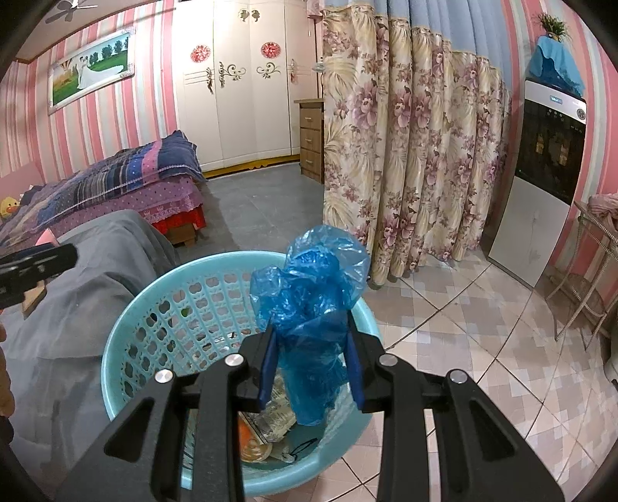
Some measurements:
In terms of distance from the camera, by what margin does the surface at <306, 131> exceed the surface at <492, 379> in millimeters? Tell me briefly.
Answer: Close to 1389 mm.
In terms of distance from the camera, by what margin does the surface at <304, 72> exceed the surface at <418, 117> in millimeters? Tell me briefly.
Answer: Close to 1596 mm.
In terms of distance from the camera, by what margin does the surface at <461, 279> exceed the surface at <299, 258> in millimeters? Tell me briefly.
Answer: Close to 831 mm.
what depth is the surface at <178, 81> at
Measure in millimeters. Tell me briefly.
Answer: 1608 mm.
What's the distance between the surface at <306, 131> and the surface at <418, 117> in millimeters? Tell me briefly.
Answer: The distance is about 1570 mm.
